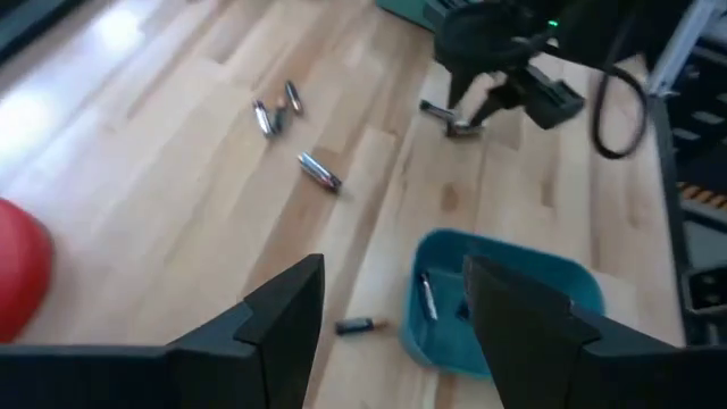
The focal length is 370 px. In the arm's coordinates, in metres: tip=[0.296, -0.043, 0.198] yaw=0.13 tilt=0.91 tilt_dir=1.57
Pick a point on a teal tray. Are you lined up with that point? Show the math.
Teal tray: pixel (440, 342)
Going straight down, the gripper lands at: (334, 370)
Offset right in the picture ~ 0.089 m
Offset up in the picture ~ 0.024 m
Picture right, in the arm's axes = (cos(yaw), sin(yaw)) = (cos(0.13), sin(0.13)) = (0.992, 0.130)
Picture up, in the arm's axes = (-sin(yaw), cos(yaw)) = (-0.130, 0.992)
Move = offset right * picture right + offset up * picture up = 0.089 * (0.992, 0.130) + 0.024 * (-0.130, 0.992) = (0.085, 0.035) m
Target = tip + move = (0.296, -0.043) + (0.085, 0.035) = (0.381, -0.008) m
Distance to move = sqrt(0.085**2 + 0.035**2) = 0.092 m
Lined up (within 0.02 m)? 0.092 >= 0.02, so no
